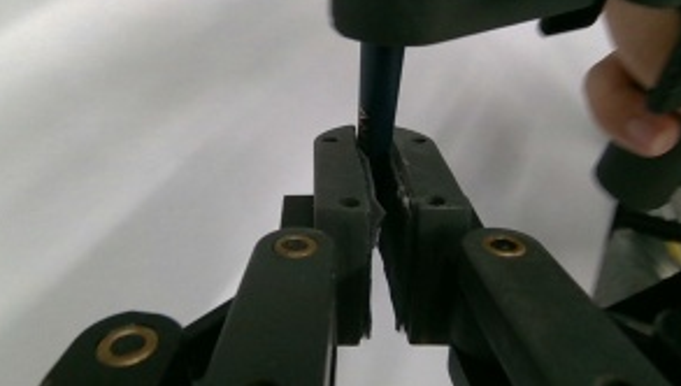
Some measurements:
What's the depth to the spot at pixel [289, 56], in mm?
Estimated at 186 mm.

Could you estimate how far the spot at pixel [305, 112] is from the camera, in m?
I'd say 0.180 m.

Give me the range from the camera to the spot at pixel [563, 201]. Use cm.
The depth is 23.1 cm.

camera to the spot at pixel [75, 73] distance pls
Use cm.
14.6 cm or so.

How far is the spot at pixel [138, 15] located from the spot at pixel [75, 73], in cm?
Somewhere around 3.1 cm.

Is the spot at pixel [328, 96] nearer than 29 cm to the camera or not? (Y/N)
Y

